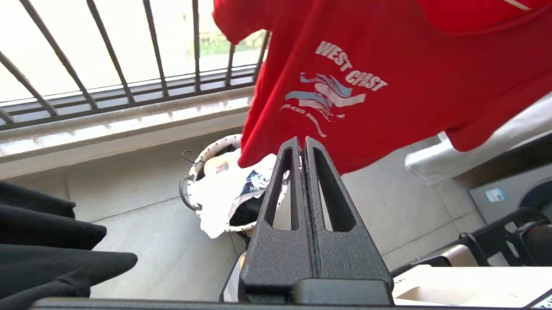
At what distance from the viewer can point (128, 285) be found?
1.14 m

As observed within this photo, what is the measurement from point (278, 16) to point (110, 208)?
1.21 metres

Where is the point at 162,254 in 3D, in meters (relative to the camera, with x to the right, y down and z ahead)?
(-0.496, 0.434, 1.216)

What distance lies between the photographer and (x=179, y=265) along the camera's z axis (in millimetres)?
1217

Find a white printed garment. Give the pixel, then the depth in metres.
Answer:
[219, 194], 1.035 metres

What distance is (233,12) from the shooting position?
33.7cm

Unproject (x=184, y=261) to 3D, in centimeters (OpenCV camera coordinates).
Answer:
(-40.3, 47.1, 122.9)

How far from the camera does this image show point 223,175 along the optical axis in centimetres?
106.1

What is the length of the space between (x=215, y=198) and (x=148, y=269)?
0.48 m

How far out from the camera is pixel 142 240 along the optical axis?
3.987ft

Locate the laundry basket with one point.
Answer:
(206, 155)

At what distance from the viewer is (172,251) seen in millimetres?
1231

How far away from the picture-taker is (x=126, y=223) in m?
1.22

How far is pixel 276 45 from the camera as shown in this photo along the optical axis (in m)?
0.40
